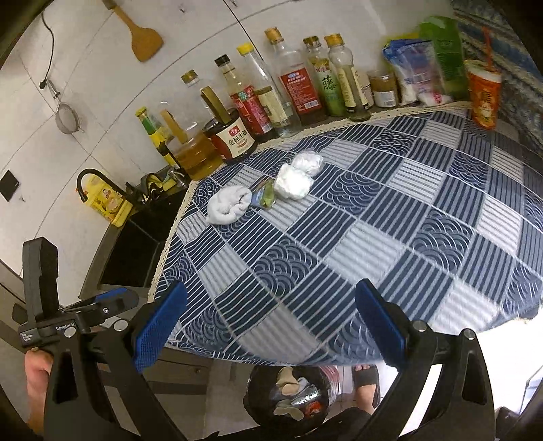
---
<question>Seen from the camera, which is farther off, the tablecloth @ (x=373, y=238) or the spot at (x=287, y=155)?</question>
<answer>The spot at (x=287, y=155) is further away.</answer>
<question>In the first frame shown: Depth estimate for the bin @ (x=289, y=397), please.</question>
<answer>About 456 mm.</answer>
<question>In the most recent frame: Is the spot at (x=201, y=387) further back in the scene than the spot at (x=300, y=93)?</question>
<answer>yes</answer>
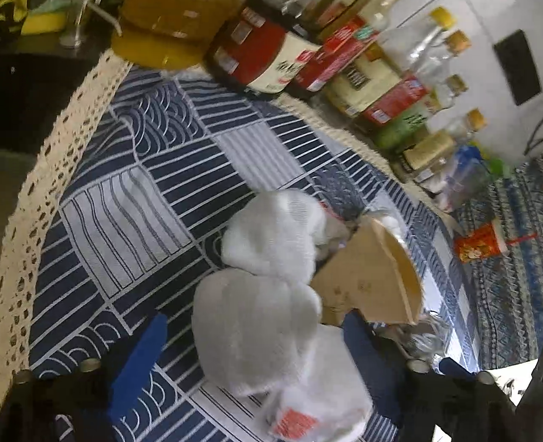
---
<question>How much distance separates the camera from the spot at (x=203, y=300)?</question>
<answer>I'd say 126 mm.</answer>
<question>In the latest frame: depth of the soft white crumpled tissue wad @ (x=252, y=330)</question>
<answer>About 109 mm from the camera.</answer>
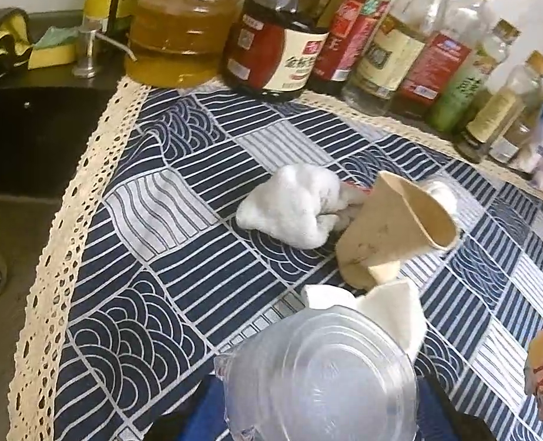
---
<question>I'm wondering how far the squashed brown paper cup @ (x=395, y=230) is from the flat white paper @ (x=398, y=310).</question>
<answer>About 54 mm, straight-line.</answer>
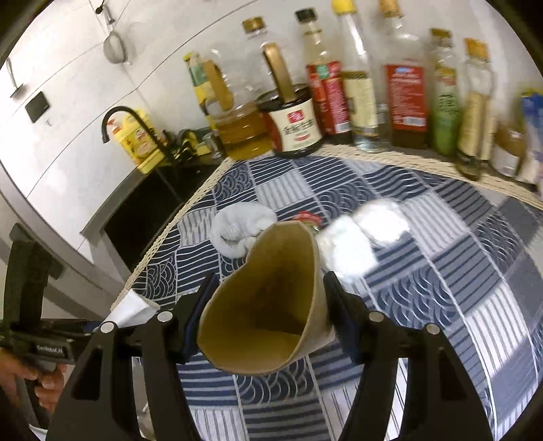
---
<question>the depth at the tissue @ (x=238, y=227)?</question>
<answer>It's about 231 mm away.</answer>
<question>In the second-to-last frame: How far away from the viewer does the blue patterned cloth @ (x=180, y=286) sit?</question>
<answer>Roughly 240 mm from the viewpoint.</answer>
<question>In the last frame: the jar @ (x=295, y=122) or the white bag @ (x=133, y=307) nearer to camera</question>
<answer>The white bag is in front.</answer>
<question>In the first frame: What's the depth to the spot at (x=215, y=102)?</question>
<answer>It's 385 mm away.</answer>
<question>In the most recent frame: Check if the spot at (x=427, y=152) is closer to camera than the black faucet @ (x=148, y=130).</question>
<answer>yes</answer>
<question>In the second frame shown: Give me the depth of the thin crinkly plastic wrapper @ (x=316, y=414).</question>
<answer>Maybe 103 mm.</answer>
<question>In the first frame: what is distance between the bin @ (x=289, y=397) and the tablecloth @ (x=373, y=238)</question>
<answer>542 mm or so.</answer>
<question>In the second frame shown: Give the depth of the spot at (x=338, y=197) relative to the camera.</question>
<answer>About 294 mm from the camera.</answer>
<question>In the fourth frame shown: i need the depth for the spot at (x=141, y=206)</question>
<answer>Depth: 663 mm.</answer>
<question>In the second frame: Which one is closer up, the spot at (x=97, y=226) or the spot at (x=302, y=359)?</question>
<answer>The spot at (x=302, y=359) is closest.</answer>
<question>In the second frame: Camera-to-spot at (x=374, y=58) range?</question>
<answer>258 mm or so.</answer>
